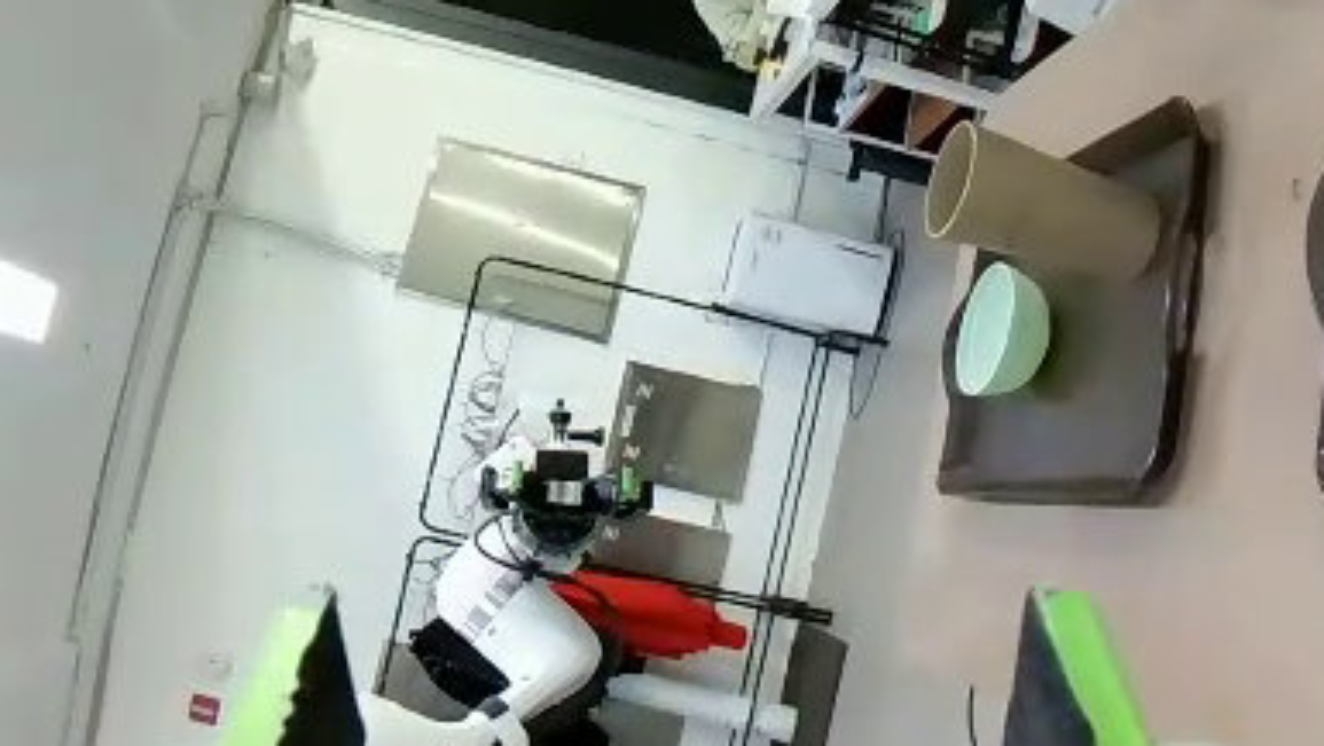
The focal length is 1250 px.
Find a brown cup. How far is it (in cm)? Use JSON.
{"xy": [999, 194], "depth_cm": 82.4}
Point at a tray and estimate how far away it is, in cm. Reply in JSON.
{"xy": [1088, 434], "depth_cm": 89.2}
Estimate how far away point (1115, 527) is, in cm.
82.8
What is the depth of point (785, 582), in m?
4.308
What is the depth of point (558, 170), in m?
4.379
